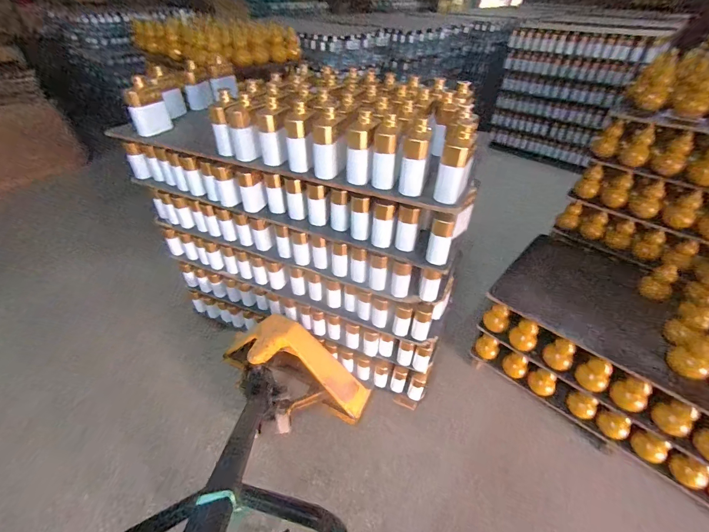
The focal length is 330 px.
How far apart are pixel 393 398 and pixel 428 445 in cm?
22.1

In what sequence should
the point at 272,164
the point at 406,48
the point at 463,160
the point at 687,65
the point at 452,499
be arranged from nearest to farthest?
the point at 463,160 → the point at 272,164 → the point at 452,499 → the point at 687,65 → the point at 406,48

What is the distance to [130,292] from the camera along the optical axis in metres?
1.466

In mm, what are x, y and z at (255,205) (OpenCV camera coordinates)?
(-317, -192, 1048)

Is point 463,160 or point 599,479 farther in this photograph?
point 599,479

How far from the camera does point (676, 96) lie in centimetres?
125.0

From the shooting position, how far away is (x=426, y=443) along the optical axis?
1.299m

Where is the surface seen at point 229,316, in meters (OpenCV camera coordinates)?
(-0.555, 0.224, 1.464)

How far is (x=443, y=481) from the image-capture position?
1.169 m

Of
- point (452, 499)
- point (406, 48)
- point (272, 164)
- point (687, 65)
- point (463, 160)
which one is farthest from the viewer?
point (406, 48)

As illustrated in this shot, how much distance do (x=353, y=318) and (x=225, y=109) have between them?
0.758 meters

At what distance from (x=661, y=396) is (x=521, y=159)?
114.9 centimetres

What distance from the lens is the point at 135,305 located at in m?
1.481

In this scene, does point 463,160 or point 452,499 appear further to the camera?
point 452,499

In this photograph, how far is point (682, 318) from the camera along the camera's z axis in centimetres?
108.6

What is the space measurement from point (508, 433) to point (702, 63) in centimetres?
158.3

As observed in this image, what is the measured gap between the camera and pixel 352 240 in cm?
96.3

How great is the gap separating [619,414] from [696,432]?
18.6 cm

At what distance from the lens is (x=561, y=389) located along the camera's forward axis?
1285mm

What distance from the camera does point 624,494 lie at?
3.755 feet

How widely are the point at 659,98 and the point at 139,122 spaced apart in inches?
71.94

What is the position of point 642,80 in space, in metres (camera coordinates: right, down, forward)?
(1.088, -0.700, 1.246)
